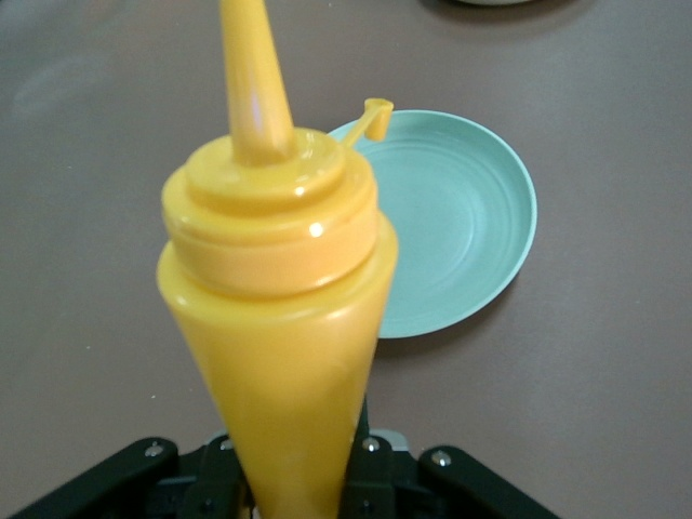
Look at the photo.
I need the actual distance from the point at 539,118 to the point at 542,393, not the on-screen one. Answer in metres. ~0.23 m
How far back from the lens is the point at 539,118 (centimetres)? ~35 cm
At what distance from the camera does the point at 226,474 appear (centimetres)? ~10 cm
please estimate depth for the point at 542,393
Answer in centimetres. ~25 cm
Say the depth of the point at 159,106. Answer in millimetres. ~476 mm
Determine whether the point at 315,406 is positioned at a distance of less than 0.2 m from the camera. Yes
